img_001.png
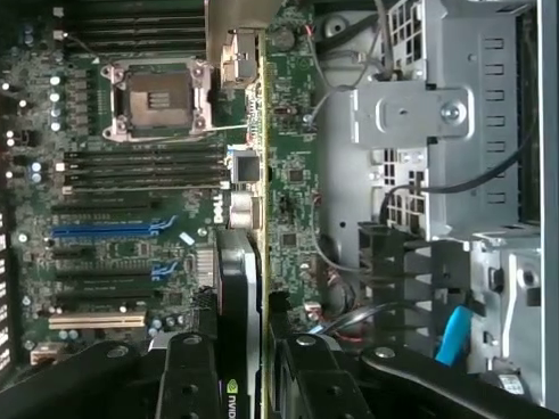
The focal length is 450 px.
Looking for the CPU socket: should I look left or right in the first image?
left
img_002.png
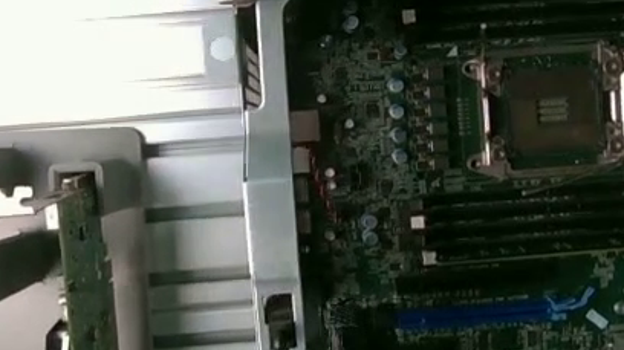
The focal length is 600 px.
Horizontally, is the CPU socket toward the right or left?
right
